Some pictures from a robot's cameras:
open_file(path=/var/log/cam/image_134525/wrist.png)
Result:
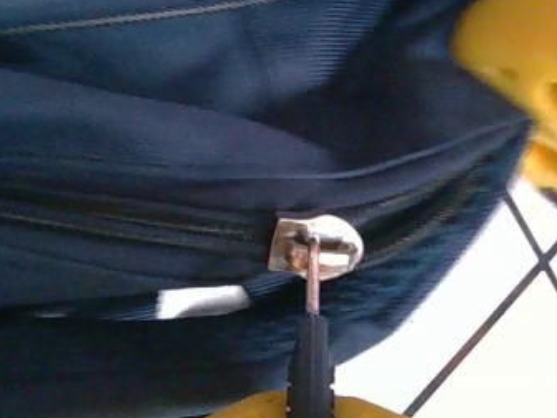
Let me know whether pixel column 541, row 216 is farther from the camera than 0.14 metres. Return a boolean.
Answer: True
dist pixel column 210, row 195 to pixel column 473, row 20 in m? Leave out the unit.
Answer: 0.072
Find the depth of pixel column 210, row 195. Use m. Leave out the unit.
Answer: 0.125
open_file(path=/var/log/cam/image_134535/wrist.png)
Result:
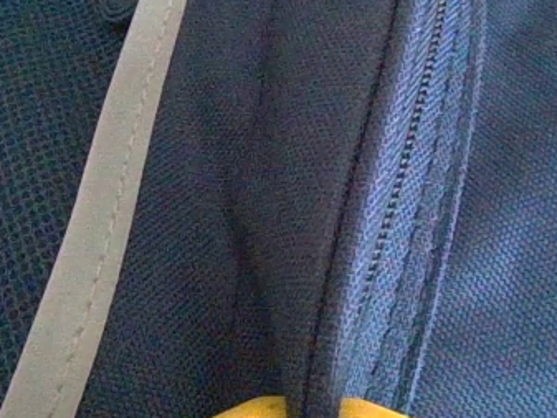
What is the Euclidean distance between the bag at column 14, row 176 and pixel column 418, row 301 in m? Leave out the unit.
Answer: 0.075
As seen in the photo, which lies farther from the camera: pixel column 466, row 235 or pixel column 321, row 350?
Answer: pixel column 466, row 235
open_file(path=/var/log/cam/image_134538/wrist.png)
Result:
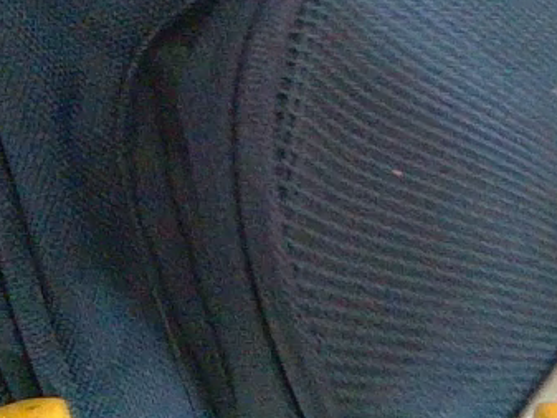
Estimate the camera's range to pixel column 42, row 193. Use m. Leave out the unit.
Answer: 0.092
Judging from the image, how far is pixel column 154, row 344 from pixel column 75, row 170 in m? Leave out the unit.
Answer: 0.029
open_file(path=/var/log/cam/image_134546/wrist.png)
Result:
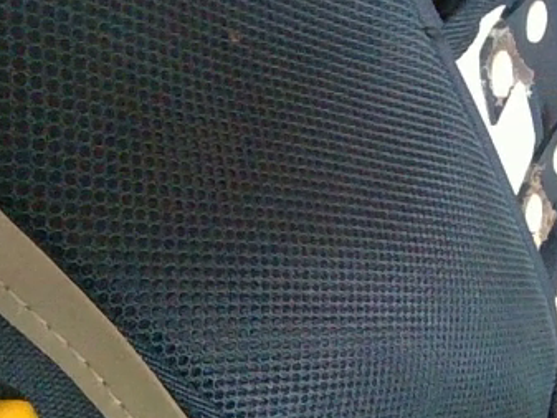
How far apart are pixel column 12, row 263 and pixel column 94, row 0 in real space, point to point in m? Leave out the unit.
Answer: 0.040
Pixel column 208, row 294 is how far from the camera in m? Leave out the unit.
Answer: 0.106
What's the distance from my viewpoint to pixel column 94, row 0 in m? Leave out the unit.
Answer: 0.097
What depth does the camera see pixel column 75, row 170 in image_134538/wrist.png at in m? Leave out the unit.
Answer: 0.095
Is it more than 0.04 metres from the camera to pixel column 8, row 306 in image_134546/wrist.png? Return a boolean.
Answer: True
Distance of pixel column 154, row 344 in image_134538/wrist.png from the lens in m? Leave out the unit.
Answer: 0.101
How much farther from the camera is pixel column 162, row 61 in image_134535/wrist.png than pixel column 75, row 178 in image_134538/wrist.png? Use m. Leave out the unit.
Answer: 0.023
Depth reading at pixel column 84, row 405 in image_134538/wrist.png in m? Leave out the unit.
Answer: 0.097
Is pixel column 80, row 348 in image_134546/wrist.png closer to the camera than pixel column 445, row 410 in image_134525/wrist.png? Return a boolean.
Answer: True
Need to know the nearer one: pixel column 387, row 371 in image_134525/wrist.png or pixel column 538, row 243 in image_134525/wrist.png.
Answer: pixel column 387, row 371 in image_134525/wrist.png
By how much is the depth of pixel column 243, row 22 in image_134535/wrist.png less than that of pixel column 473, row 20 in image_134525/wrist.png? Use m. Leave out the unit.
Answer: 0.031
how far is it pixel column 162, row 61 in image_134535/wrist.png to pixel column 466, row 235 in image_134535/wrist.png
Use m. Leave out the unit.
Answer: 0.063
